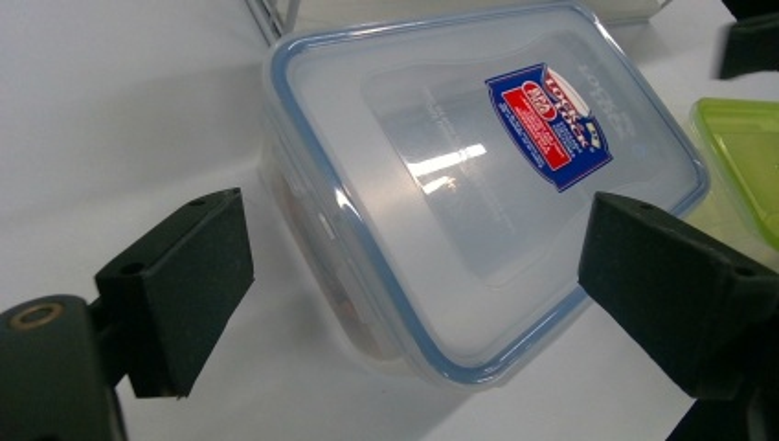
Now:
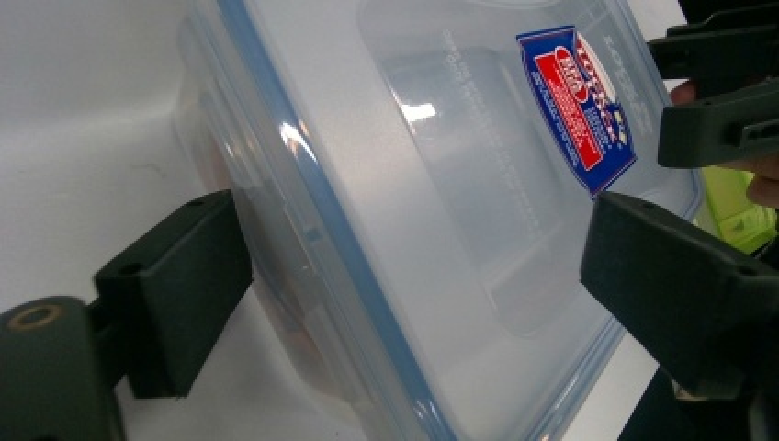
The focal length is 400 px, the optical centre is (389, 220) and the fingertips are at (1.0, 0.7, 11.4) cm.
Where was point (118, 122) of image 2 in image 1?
[226, 172]
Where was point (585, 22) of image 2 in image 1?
[557, 58]
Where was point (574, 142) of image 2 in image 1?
[540, 150]
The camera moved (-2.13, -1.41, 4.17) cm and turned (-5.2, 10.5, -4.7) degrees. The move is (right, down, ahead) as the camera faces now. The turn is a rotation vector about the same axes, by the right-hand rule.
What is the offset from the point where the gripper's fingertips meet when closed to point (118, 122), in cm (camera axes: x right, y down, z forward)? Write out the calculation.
Match in image 1: (226, 172)
Lens distortion: small, but the point shifts too little to triangulate reliably
Depth by eye ≈ 11.1 cm
Right of the camera = (x − centre x) × depth / focal length = (118 − 389) × 11.1 / 400 = -7.5 cm
Down from the camera = (y − centre y) × depth / focal length = (122 − 220) × 11.1 / 400 = -2.7 cm
Offset = (right, down, depth) − fingertips = (-7.5, -2.7, 11.1) − (1.0, 0.7, 11.4) = (-8.5, -3.4, -0.3) cm
If I closed now, would that point be between the fingertips? no
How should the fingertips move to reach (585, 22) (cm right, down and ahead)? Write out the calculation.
Match in image 1: (557, 58)
Lens distortion: small
Without the rotation = (557, 58) rotated by (5.2, -10.5, 4.7) degrees = (494, 37)
Parallax in x = 494 − 585 = -91 px
Pixels from centre = 494 − 389 = 105 px
Depth = (focal length × move right − pixels from centre × move ahead) / parallax = (400 × (-2.13) − 105 × 4.17) / (-91) = (-852 − 437.85) / (-91) = -1289.85 / (-91) = 14.2 cm
Right of the camera = (x − centre x) × depth / focal length = (585 − 389) × 14.2 / 400 = 7.0 cm
Down from the camera = (y − centre y) × depth / focal length = (22 − 220) × 14.2 / 400 = -7.0 cm
Offset = (right, down, depth) − fingertips = (7.0, -7.0, 14.2) − (1.0, 0.7, 11.4) = (6.0, -7.7, 2.8) cm
If I closed now, would that point be between the fingertips? no
